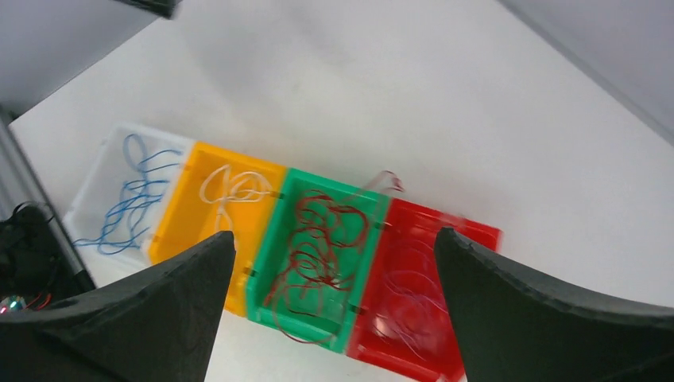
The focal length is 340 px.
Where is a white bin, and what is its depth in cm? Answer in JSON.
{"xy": [148, 190], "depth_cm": 47.9}
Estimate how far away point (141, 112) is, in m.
0.522
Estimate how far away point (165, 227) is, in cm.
39.2
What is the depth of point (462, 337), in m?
0.118
